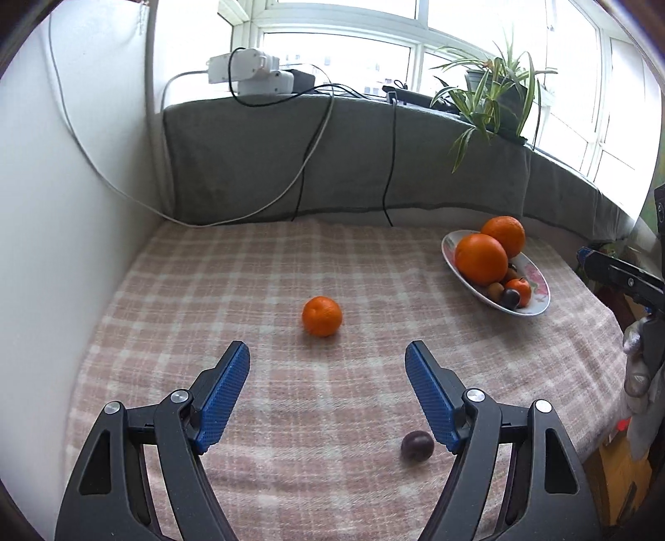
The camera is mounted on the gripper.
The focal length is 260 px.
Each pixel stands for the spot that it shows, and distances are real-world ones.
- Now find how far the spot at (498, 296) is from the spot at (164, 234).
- approx 47.8 cm
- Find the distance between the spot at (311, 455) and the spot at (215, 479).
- About 7.3 cm apart.
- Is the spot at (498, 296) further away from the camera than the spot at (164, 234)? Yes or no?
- No
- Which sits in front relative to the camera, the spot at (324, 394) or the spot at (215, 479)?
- The nearer one is the spot at (215, 479).
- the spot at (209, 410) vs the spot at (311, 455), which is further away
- It would be the spot at (311, 455).
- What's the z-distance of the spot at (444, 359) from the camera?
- Close to 22.0 cm.
